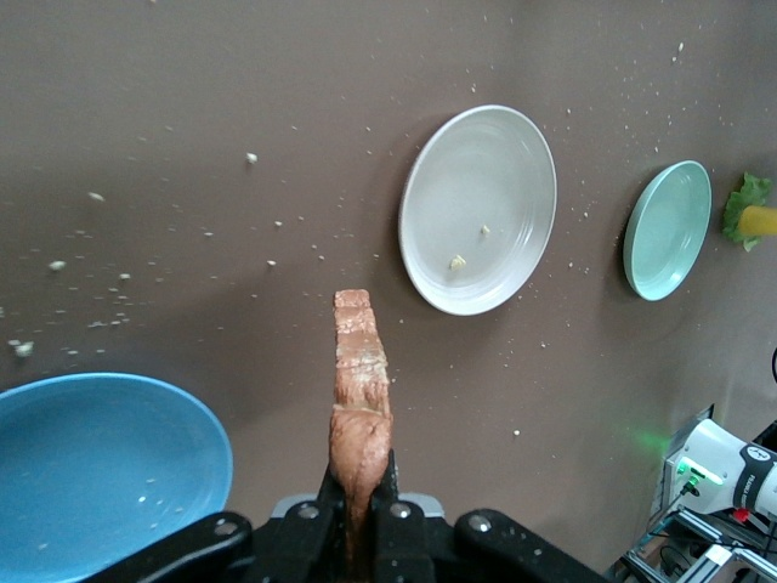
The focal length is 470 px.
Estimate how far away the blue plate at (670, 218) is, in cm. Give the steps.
Actual span ≈ 19.5 cm
Edge pixels: (641, 296), (692, 162)
Apparent span = √((692 - 641)² + (296 - 162)²) = 143 px
Distance = focal length · actual span / apparent span = 470 · 19.5 / 143 = 64.1 cm
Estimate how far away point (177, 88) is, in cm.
29.9
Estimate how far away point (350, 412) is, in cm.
14.5
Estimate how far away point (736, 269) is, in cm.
90.1
